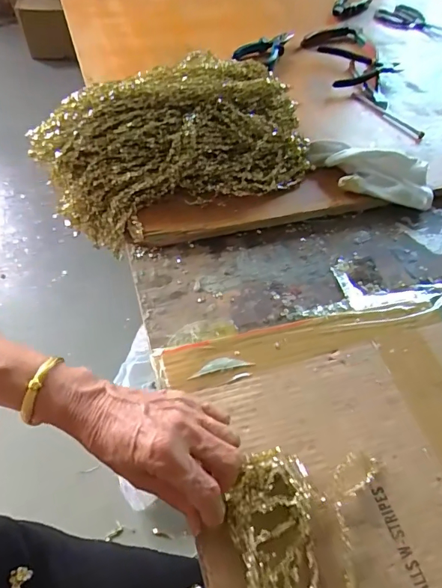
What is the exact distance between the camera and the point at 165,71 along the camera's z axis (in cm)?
53.2

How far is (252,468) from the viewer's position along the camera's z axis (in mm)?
332

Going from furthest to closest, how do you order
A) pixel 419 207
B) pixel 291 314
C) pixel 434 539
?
pixel 419 207
pixel 291 314
pixel 434 539

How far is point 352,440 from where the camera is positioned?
0.37 meters

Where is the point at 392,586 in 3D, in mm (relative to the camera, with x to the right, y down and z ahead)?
(121, 206, 311)

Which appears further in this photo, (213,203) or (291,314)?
(213,203)

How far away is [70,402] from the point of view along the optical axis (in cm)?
31.5

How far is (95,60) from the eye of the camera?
86.3cm

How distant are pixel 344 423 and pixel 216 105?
387 mm

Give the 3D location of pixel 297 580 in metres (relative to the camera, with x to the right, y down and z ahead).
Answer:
(0.053, 0.199, 0.307)

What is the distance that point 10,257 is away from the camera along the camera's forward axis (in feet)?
4.04

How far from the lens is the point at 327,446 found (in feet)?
1.21

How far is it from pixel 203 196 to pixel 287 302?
0.17 m

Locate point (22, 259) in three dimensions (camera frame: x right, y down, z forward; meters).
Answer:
(-0.551, -0.094, 1.224)

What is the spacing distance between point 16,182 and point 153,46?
800 millimetres

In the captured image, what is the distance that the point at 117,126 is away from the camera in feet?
1.60

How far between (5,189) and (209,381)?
1.27 metres

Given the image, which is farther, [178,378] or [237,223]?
[237,223]

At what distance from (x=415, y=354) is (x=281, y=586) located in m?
0.24

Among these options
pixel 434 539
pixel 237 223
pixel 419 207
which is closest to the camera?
pixel 434 539

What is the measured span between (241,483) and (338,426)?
0.344 ft

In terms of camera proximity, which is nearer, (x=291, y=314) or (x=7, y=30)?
(x=291, y=314)

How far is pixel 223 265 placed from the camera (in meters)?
0.49
